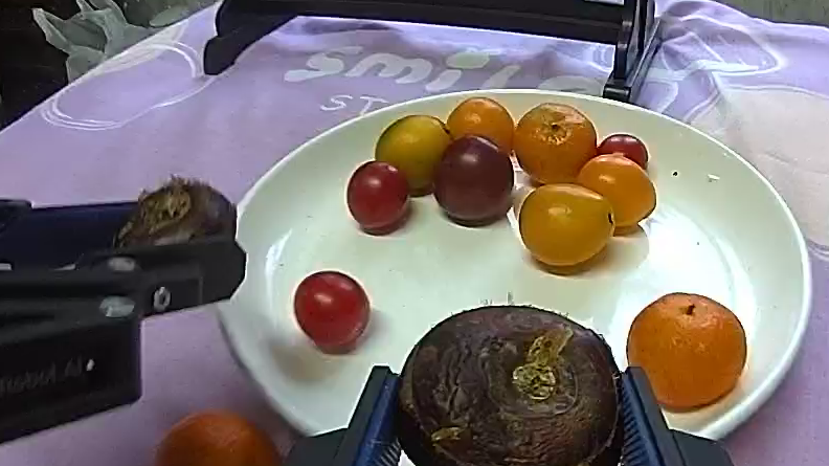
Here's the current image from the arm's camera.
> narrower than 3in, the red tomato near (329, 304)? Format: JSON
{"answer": true}
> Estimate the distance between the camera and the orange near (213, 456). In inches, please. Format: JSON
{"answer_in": 6.9}
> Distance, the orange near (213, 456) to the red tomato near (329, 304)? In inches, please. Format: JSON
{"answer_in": 3.1}
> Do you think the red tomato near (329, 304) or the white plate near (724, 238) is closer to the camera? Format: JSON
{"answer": "red tomato"}
